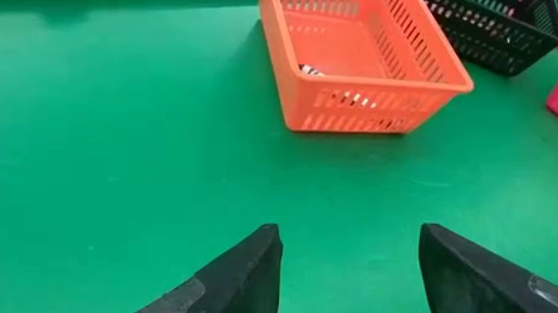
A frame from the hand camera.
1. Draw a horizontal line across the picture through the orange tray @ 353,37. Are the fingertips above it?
No.
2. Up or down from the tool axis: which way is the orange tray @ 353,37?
Move the gripper up.
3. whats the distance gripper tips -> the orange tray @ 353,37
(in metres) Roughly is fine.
It measures 0.26 m.
